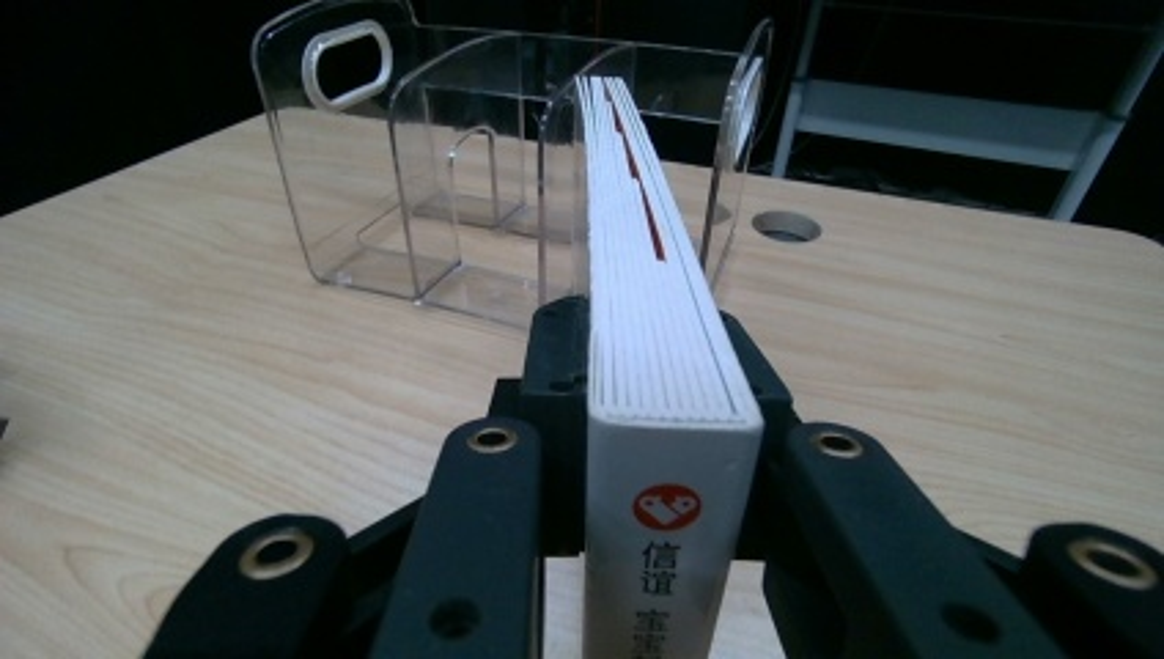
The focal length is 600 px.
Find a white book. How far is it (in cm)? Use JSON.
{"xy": [657, 330], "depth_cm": 8.3}
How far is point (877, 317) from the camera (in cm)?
34.7
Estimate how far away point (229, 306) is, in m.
0.36
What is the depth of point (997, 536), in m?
0.23
